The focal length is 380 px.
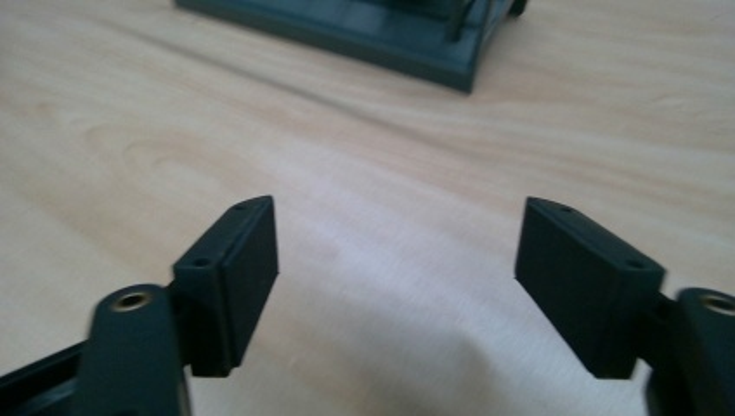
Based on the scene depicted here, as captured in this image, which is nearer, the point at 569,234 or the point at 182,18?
the point at 569,234

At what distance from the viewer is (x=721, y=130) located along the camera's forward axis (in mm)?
173

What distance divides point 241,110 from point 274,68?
0.125 feet

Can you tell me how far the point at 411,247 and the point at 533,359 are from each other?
55mm

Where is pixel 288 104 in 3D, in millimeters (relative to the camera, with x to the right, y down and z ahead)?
(-41, -54, 199)

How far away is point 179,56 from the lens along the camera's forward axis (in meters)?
0.234

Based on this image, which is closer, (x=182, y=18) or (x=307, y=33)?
(x=307, y=33)

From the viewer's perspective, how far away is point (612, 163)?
6.48 inches

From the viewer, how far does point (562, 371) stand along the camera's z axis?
116 mm

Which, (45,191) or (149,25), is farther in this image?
(149,25)

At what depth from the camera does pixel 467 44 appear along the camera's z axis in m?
0.194

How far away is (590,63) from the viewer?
209mm

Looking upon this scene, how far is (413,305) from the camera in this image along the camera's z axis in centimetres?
13.1

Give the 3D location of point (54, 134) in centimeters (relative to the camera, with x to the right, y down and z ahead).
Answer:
(-16.4, -3.9, 19.7)

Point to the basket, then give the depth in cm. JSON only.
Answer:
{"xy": [364, 28], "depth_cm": 21.3}

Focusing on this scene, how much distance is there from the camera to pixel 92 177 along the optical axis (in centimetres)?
17.5

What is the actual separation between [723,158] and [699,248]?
0.181 ft

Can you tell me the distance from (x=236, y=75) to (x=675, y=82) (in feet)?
0.781
